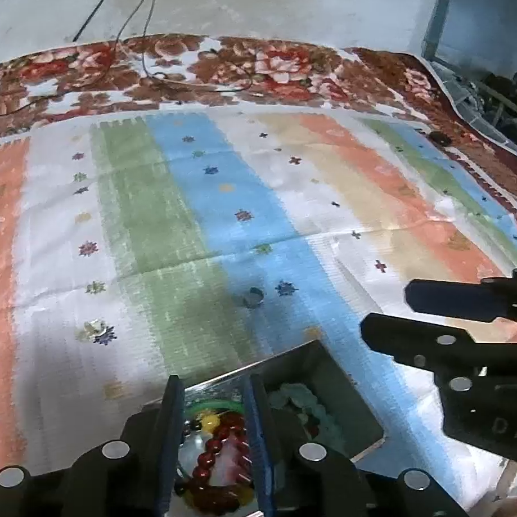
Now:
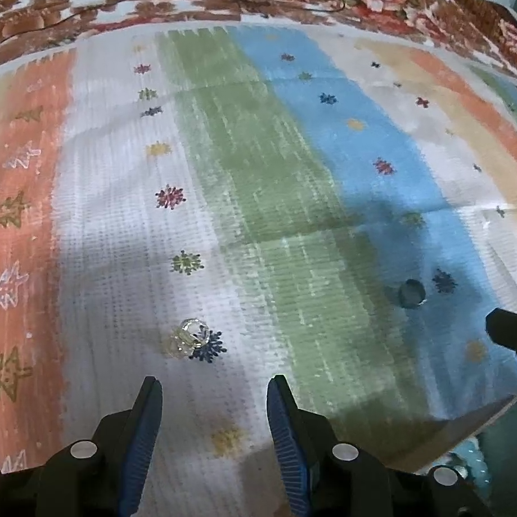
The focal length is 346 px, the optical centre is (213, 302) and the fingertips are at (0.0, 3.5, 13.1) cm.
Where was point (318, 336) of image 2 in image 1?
[179, 327]
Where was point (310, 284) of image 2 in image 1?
[175, 297]
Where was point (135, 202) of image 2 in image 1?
[65, 252]
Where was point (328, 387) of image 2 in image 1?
[184, 359]
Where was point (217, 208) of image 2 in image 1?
[118, 254]
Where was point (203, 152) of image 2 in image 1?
[113, 218]
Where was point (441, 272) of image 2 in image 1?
[284, 282]
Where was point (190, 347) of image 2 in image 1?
[94, 336]
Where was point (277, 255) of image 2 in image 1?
[153, 280]
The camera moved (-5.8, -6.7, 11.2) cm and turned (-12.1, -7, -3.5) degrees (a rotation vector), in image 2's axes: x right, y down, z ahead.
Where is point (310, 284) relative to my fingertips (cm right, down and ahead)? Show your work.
In image 1: (175, 297)
Lens distortion: small
With the camera's turn undone = (175, 297) rotated by (12.1, 7, 3.5) degrees = (220, 222)
Parallax in x = 220 - 310 = -90 px
Pixels from centre = 220 - 213 = 7 px
Depth = (focal length * move right - pixels from centre * move ahead) / parallax = (346 * (-5.8) - 7 * 11.2) / (-90) = (-2006.8 - 78.4) / (-90) = -2085.2 / (-90) = 23.2 cm
Right of the camera ~ 6.7 cm
Down from the camera ~ -1.2 cm
Offset = (right, down, depth) - fingertips = (6.7, -1.2, 23.2) - (0.0, 3.5, 13.1) = (6.7, -4.7, 10.1) cm
If I closed now, would that point be between the fingertips? no
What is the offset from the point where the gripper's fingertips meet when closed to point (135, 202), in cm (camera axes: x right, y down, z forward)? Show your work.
In image 1: (65, 252)
Lens distortion: too large to triangulate
Depth ~ 24.8 cm
Right of the camera ~ -5.9 cm
Down from the camera ~ -7.5 cm
Offset = (right, down, depth) - fingertips = (-5.9, -7.5, 24.8) - (0.0, 3.5, 13.1) = (-5.9, -11.0, 11.7) cm
If I closed now, would that point be between the fingertips? no
